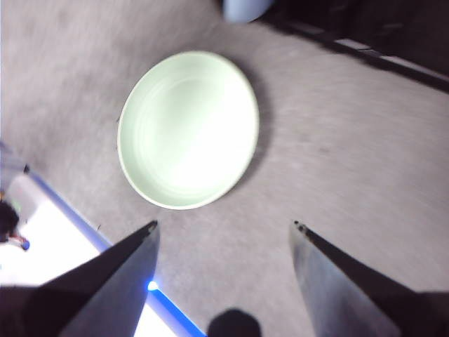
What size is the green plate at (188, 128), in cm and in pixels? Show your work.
Actual span ≈ 19.9 cm
Edges: (188, 51), (188, 208)
Span in the image = 208 - 51 = 157 px
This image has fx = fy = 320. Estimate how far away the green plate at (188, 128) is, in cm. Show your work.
Depth = focal length × actual span / span in the image = 320 × 19.9 / 157 = 40.6 cm
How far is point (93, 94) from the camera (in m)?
0.493
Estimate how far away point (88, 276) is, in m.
0.083
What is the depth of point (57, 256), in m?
0.478
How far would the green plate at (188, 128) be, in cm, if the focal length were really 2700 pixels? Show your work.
Depth = focal length × actual span / span in the image = 2700 × 19.9 / 157 = 342.2 cm
